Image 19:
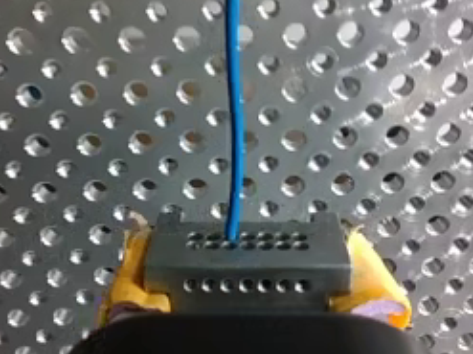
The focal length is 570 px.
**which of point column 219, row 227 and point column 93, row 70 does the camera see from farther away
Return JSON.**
{"answer": "point column 93, row 70"}

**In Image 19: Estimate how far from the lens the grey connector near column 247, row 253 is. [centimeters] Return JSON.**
{"answer_cm": 12.7}

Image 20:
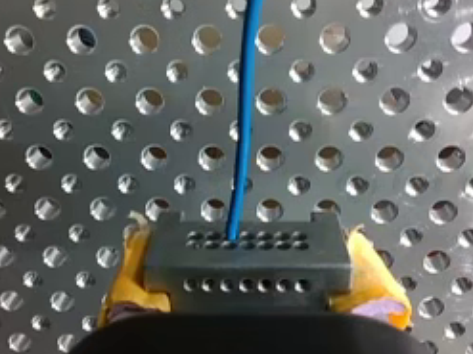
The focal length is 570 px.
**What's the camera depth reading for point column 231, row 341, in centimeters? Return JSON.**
{"answer_cm": 8.6}

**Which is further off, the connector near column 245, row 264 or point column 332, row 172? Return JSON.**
{"answer": "point column 332, row 172"}

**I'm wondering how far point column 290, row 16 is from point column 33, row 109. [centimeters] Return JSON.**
{"answer_cm": 9.2}

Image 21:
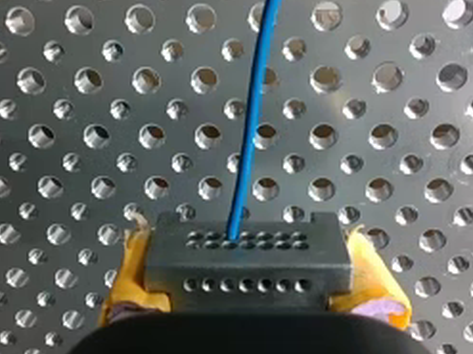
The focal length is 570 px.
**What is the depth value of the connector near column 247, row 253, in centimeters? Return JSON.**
{"answer_cm": 12.5}

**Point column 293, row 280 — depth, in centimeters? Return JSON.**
{"answer_cm": 12.2}

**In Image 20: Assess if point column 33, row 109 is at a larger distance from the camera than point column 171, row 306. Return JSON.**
{"answer": true}

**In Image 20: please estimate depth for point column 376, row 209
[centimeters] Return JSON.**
{"answer_cm": 20.7}

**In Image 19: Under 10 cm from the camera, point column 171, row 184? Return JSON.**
{"answer": false}

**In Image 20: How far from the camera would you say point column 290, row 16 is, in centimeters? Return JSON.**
{"answer_cm": 17.8}

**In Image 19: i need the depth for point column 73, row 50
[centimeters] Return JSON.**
{"answer_cm": 21.3}

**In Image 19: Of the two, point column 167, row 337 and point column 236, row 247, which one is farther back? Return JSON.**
{"answer": "point column 236, row 247"}

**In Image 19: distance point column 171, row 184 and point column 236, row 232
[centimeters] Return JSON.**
{"answer_cm": 10.3}

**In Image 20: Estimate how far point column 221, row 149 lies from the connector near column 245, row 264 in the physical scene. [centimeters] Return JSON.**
{"answer_cm": 8.0}

